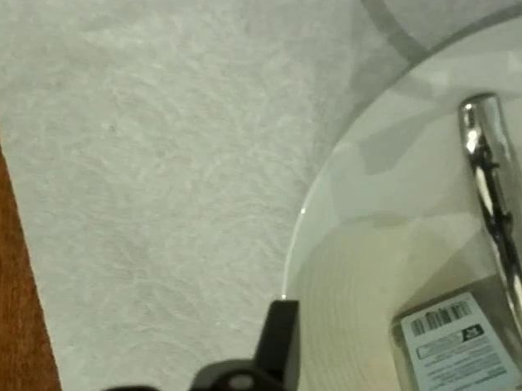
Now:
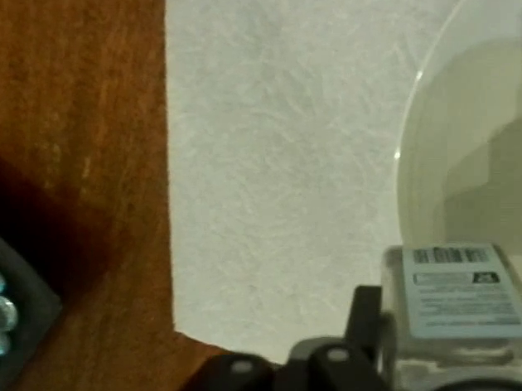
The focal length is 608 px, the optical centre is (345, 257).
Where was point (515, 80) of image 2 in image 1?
[376, 250]
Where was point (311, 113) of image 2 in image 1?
[196, 318]
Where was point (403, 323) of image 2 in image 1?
moved
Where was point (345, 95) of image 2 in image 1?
[225, 294]
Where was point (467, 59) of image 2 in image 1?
[326, 246]
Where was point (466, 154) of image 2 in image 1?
[351, 324]
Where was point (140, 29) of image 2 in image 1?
[6, 280]
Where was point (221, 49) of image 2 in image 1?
[93, 280]
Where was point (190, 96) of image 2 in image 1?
[71, 329]
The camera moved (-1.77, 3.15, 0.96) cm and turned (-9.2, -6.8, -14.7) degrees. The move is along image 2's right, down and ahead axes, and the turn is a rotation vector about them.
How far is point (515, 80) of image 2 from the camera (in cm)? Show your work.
Match in image 1: (376, 250)
Lens distortion: small
With the camera's turn undone = (376, 250) rotated by (9.2, 6.8, 14.7) degrees = (463, 169)
Parallax in y = 169 - 80 = 89 px
Pixels from centre = 169 - 257 = -88 px
Depth = (focal length * move down - pixels from centre * move ahead) / parallax = (608 * 3.15 - (-88) * 0.96) / 89 = (1915.2 - (-84.48)) / 89 = 1999.68 / 89 = 22.5 cm
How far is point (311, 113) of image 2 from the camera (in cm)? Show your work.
Match in image 1: (196, 318)
Lens distortion: small
With the camera's turn undone = (196, 318) rotated by (9.2, 6.8, 14.7) degrees = (272, 191)
Parallax in y = 191 - 113 = 78 px
Pixels from centre = 191 - 257 = -66 px
Depth = (focal length * move down - pixels from centre * move ahead) / parallax = (608 * 3.15 - (-66) * 0.96) / 78 = (1915.2 - (-63.36)) / 78 = 1978.56 / 78 = 25.4 cm
